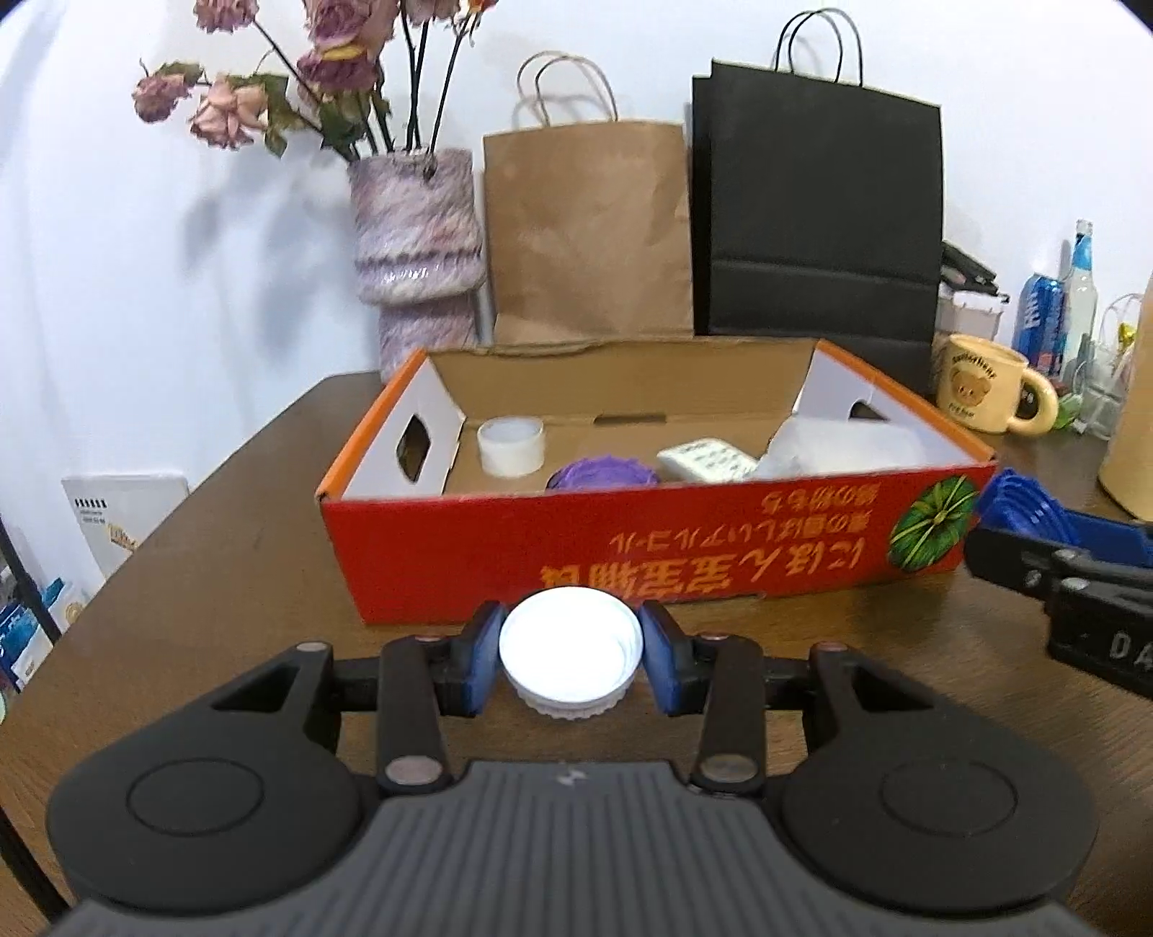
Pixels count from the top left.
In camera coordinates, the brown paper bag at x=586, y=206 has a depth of 468 mm.
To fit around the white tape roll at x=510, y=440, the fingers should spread 42 mm.
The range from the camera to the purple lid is 306 mm.
